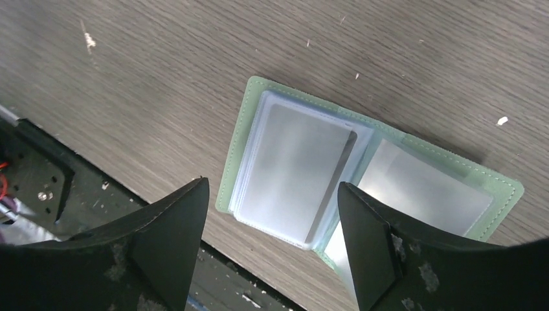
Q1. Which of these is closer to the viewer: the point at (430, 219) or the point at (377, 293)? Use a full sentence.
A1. Of the point at (430, 219) and the point at (377, 293), nearest the camera position is the point at (377, 293).

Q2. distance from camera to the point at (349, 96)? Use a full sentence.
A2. The photo places the point at (349, 96) at a depth of 168 millimeters.

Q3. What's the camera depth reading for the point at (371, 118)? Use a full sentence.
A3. From the viewpoint of this photo, the point at (371, 118) is 167 millimeters away.

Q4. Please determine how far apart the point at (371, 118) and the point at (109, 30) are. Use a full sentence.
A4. The vector from the point at (371, 118) to the point at (109, 30) has a length of 194 millimeters.

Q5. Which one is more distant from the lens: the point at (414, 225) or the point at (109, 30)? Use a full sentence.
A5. Of the point at (414, 225) and the point at (109, 30), the one with the larger depth is the point at (109, 30).

